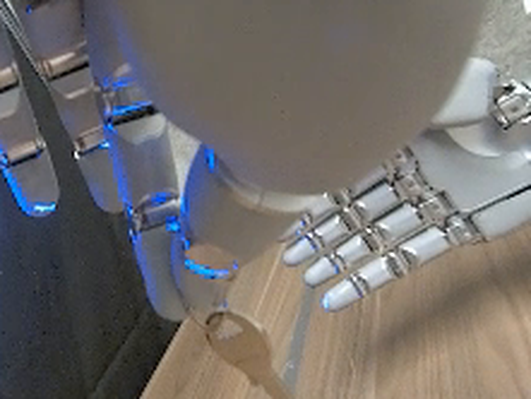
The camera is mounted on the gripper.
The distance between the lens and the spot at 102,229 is 777 millimeters.
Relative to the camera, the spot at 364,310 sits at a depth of 558 millimeters.
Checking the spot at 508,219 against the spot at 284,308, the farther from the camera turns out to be the spot at 284,308.
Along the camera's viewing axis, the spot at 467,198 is 387 millimeters out.
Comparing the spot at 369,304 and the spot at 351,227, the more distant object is the spot at 369,304.
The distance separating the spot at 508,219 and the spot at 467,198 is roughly 27 millimeters.
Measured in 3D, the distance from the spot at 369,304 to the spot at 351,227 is 180 millimeters.
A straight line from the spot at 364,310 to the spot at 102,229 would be 403 millimeters long.
